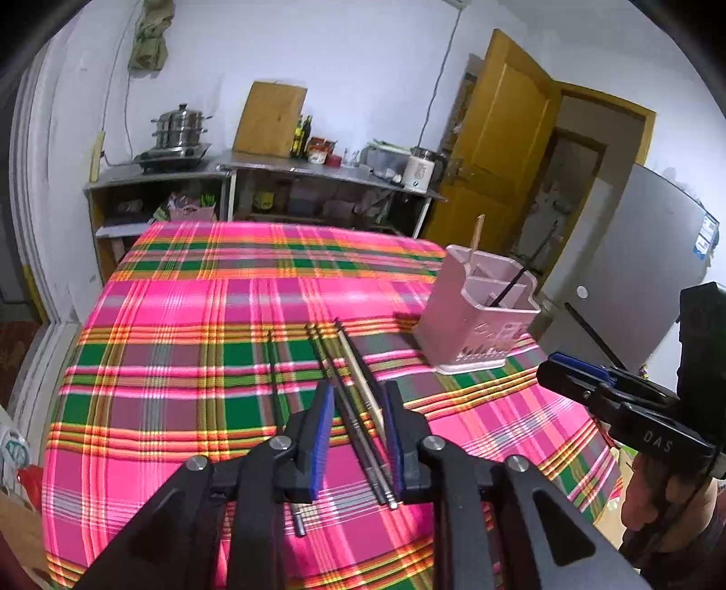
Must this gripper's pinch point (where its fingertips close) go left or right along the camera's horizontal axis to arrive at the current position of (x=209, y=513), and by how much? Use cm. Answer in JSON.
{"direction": "left", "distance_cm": 3.7}

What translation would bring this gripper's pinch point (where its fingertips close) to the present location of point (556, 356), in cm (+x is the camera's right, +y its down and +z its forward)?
(15.1, -0.5, 4.4)

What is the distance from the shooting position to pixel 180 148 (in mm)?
863

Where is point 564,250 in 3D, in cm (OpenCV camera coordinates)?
(225.9, -73.6, 240.4)

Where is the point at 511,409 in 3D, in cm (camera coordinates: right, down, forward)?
(21.0, 12.8, 33.2)

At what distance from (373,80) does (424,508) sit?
188.3 centimetres

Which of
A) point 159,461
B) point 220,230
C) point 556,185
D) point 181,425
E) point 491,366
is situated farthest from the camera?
point 556,185

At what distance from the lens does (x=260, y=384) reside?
0.892 ft

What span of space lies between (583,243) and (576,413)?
2838mm

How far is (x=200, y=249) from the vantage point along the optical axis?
17.29 inches

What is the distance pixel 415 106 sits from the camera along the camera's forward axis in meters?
1.39

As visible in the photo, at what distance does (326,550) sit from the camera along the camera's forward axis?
163 mm

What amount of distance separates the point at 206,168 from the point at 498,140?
1654 millimetres

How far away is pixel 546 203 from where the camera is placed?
9.851 feet

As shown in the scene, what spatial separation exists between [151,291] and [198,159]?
0.94m

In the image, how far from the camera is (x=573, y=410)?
35.8 cm

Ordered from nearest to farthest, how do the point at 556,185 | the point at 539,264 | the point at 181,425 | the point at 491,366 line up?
1. the point at 181,425
2. the point at 491,366
3. the point at 556,185
4. the point at 539,264

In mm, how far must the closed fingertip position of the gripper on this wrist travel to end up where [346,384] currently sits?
178

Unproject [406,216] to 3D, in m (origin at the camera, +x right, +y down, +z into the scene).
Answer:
(0.296, -0.644, 1.680)

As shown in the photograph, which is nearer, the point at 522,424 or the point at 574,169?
the point at 522,424

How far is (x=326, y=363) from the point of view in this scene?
320mm

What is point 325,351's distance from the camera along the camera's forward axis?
1.099ft

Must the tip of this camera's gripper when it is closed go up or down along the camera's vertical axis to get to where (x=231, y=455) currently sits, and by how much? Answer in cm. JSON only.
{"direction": "down", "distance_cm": 8.6}

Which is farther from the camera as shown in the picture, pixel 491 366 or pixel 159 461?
pixel 491 366

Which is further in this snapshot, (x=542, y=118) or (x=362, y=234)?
(x=542, y=118)

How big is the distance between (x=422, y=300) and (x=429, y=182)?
3.657 ft

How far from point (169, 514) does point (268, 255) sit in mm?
475
